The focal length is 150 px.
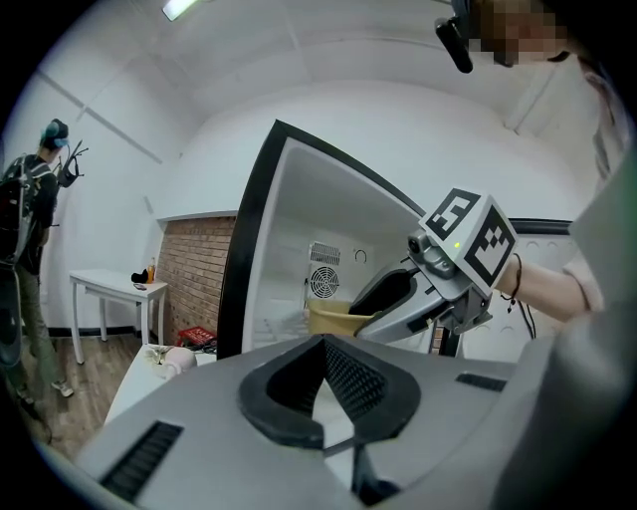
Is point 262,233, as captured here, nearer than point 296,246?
Yes

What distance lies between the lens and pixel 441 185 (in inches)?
25.30

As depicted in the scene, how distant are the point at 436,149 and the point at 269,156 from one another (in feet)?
3.628

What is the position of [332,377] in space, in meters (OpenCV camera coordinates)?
(0.010, 0.089, 0.092)

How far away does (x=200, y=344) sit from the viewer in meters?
0.397

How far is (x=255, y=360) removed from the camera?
71 mm

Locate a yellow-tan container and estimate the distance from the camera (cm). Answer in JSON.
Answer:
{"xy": [328, 321], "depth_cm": 16.2}

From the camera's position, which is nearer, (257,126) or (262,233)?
(262,233)

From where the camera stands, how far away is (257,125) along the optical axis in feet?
3.512

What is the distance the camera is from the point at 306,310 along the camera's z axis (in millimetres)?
362

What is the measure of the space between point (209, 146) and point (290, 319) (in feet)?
6.486

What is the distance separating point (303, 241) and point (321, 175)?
0.206m

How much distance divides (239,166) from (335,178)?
118.2cm

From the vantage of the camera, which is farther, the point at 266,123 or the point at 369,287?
the point at 266,123

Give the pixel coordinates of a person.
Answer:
(31, 218)

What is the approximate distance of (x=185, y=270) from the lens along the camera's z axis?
1067 mm

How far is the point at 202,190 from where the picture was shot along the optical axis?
3.462 feet

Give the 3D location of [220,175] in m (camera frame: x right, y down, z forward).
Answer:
(-0.820, -0.660, 1.025)

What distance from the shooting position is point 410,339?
280 millimetres
